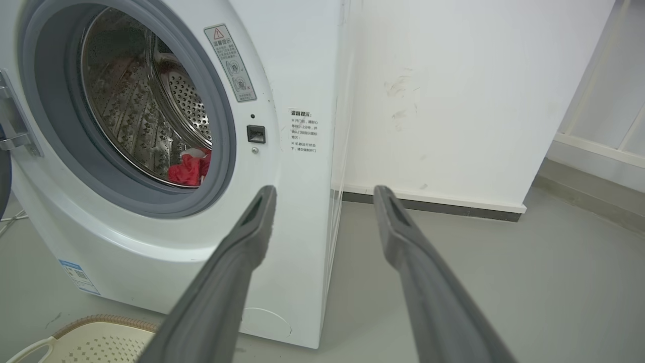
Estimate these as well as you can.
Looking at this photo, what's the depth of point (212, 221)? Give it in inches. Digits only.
15.9

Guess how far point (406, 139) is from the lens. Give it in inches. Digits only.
34.3

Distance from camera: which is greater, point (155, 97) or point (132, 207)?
point (155, 97)

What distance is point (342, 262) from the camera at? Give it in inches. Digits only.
29.6

